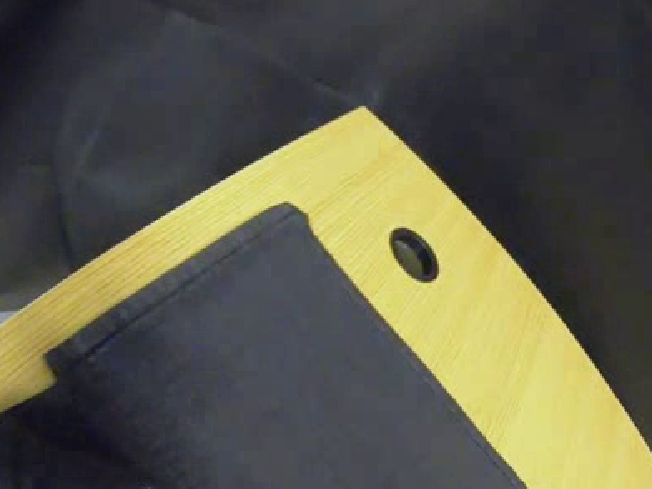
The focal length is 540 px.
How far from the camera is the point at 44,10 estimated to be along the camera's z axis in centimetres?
49.7

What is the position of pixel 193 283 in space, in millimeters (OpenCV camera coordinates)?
(-76, 25, 301)

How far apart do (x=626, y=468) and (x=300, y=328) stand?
490 mm

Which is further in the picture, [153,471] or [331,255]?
[331,255]

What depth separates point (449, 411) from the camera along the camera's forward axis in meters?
0.369

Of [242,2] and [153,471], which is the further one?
[242,2]

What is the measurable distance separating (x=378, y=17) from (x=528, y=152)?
0.232 metres

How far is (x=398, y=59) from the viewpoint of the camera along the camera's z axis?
0.575 meters

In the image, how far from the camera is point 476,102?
0.559 m

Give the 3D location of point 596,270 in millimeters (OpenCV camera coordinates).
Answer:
(316, 19, 567)

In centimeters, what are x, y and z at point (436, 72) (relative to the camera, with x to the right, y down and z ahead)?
(12.7, -22.2, 56.4)

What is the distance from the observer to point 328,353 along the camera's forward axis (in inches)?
13.11

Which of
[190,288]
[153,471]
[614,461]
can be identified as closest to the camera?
[153,471]

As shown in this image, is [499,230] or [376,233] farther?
[499,230]

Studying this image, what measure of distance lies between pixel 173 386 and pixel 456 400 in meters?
0.234

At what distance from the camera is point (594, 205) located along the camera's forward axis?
0.537 meters

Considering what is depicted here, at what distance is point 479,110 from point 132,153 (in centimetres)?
45.4

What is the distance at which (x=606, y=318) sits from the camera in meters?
0.582

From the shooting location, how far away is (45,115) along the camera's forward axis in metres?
0.632

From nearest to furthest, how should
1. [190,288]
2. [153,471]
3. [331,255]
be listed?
1. [153,471]
2. [190,288]
3. [331,255]

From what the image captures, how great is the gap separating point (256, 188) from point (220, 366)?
0.169 metres

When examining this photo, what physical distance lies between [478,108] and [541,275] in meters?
0.232

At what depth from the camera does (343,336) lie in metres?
0.349
